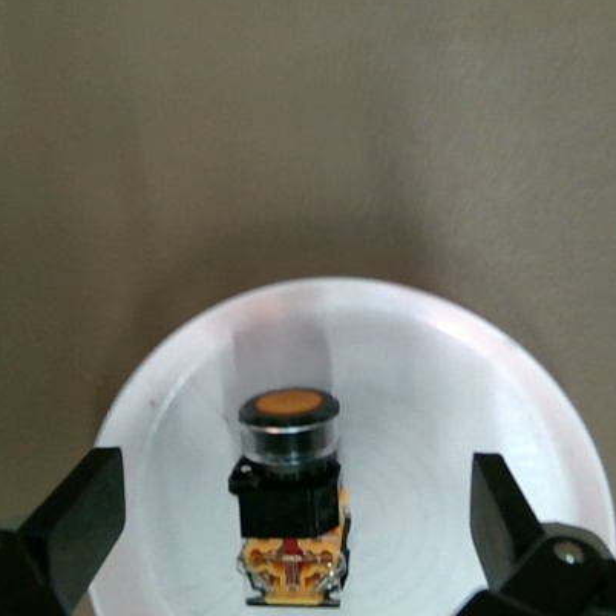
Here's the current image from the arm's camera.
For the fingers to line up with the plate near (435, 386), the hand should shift 0.044 metres right.
